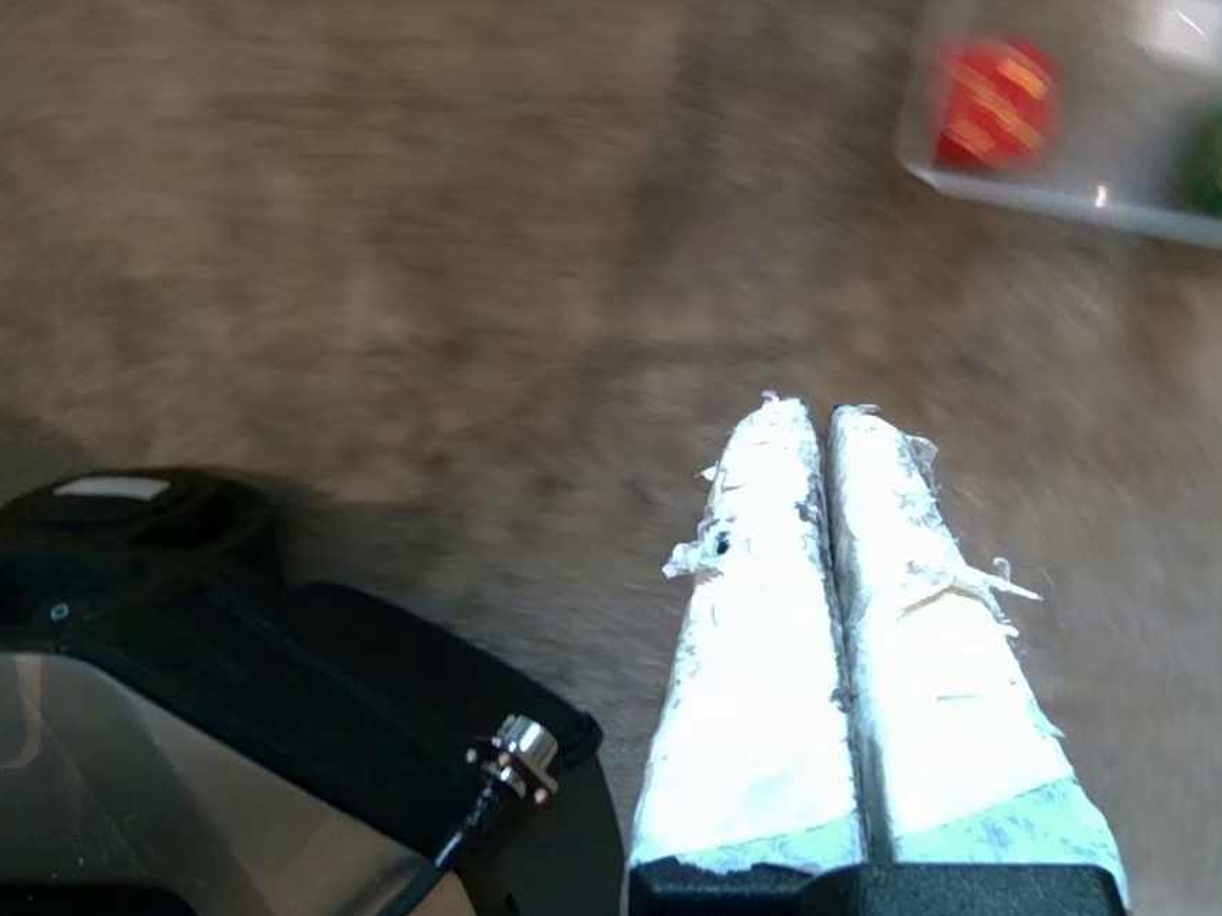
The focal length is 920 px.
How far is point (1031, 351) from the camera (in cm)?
48.5
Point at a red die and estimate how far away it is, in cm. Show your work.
Pixel: (997, 119)
Endpoints: (943, 101), (1057, 108)
Size in pixels = √((1057 − 943)² + (108 − 101)²) = 114 px
Actual size ≈ 5.1 cm
Depth = focal length × actual size / size in pixels = 920 × 5.1 / 114 = 41.2 cm
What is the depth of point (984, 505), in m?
0.52
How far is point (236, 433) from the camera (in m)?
0.52
